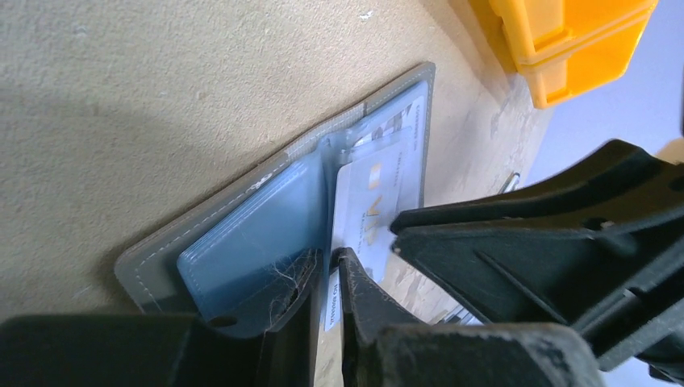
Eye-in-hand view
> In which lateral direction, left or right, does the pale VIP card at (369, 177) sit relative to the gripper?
Right
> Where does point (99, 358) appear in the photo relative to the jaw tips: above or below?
Below
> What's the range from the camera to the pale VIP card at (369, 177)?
15.7cm
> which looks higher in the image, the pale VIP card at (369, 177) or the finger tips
The pale VIP card at (369, 177)
